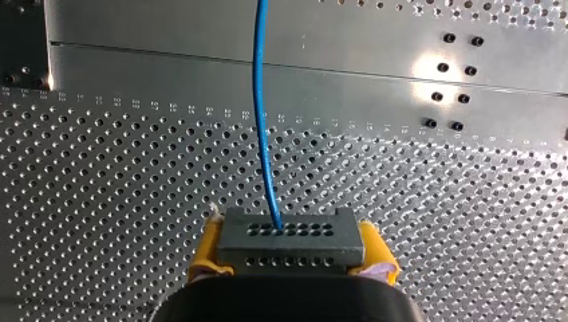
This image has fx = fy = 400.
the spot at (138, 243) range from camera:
49.5 centimetres
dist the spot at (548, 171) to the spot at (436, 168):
13.1 centimetres
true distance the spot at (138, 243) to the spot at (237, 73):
24.0 centimetres
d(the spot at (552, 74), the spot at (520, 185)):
12.9 centimetres
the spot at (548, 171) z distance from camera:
47.0 centimetres
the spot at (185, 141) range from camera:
45.6 centimetres
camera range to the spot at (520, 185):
47.7 centimetres
